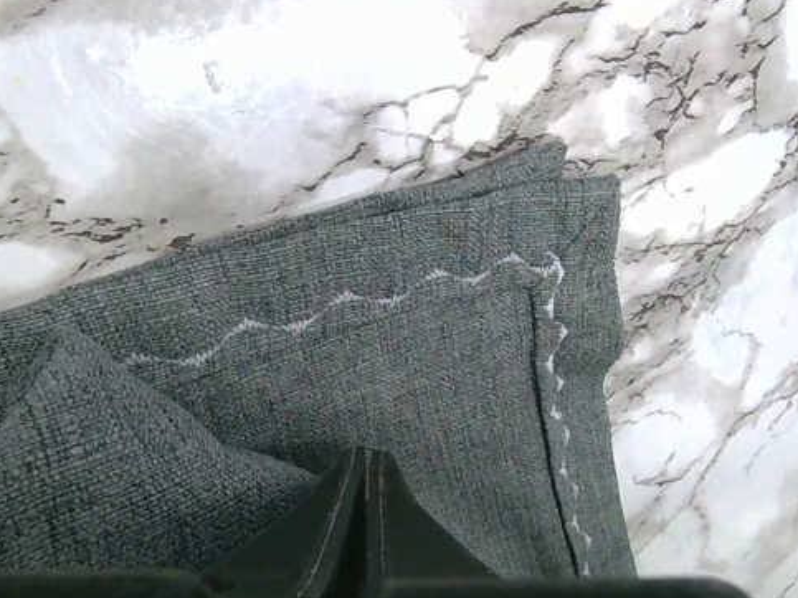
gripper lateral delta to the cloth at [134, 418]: 4.1 centimeters left
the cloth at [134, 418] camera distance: 11.7 centimeters
